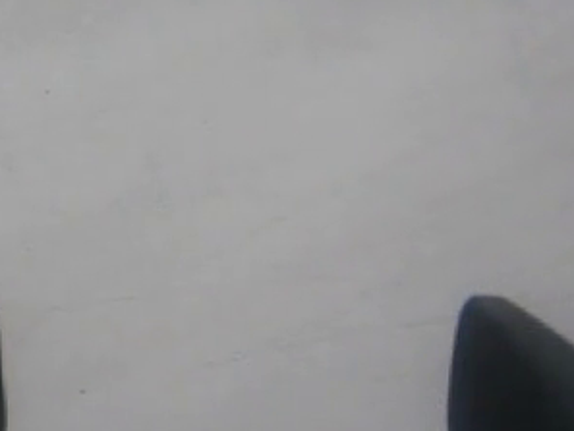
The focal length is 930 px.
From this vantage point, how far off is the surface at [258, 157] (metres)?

0.418 metres

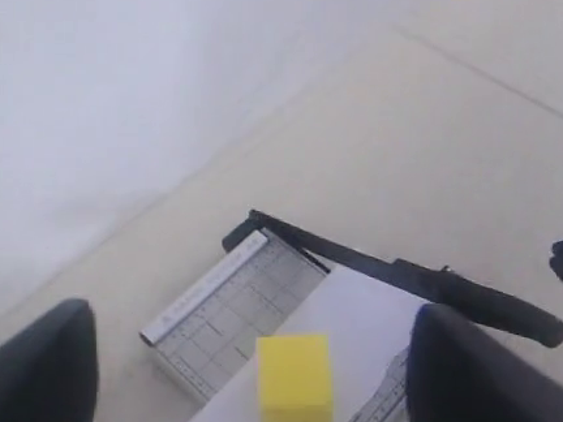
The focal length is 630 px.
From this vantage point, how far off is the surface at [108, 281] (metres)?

0.688 metres

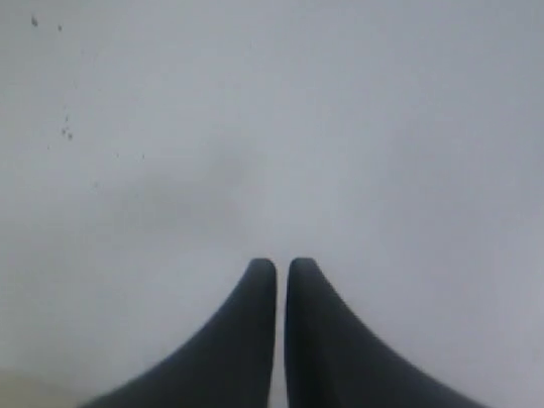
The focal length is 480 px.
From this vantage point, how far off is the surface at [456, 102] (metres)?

0.678 metres

